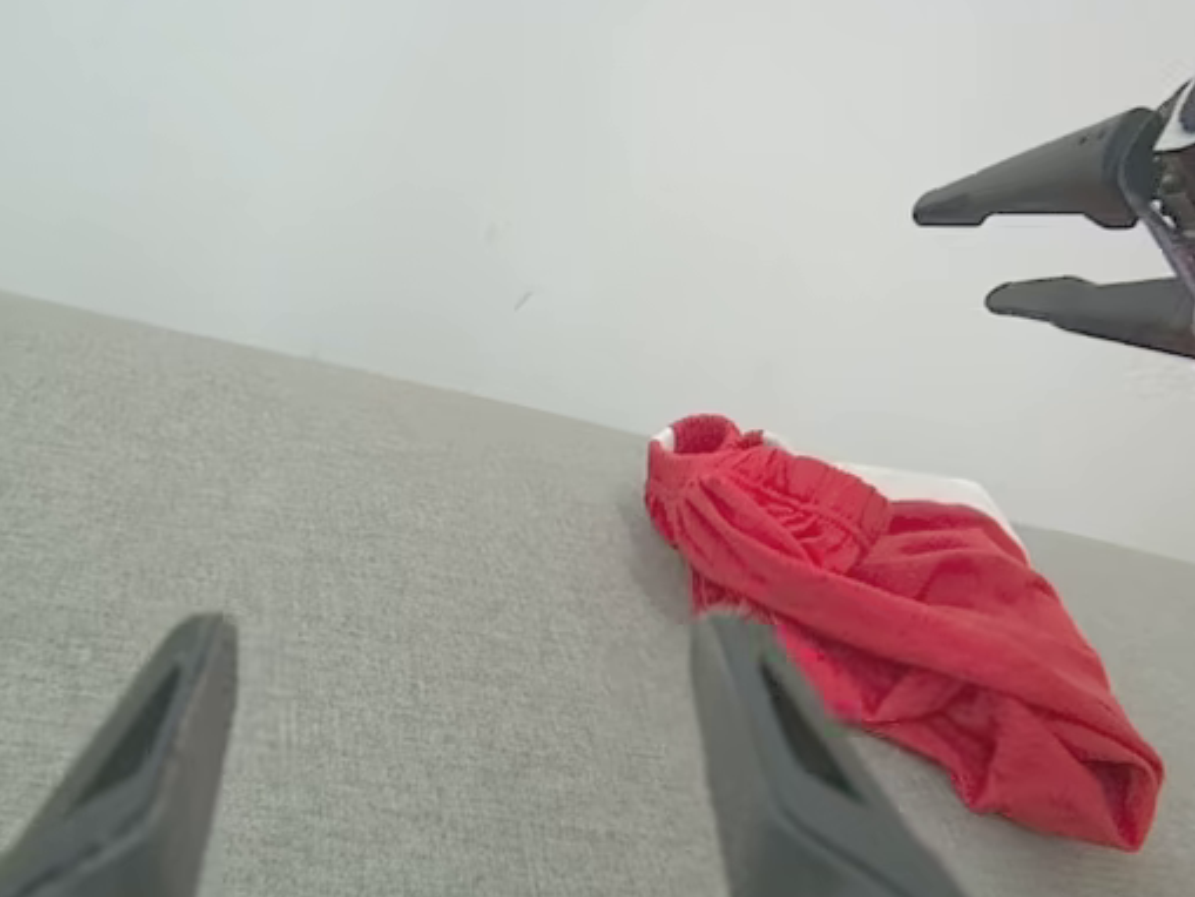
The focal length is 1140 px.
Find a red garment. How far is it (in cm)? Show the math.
Pixel: (923, 623)
Edge pixels: (656, 444), (1158, 782)
Span in pixels = √((1158 − 656)² + (782 − 444)²) = 605 px
Real span ≈ 17.6 cm
Depth = focal length × real span ÷ span in pixels = 1140 × 17.6 ÷ 605 = 33.2 cm
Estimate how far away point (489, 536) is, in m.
0.36
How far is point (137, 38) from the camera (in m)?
0.61
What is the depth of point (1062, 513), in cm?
85.1
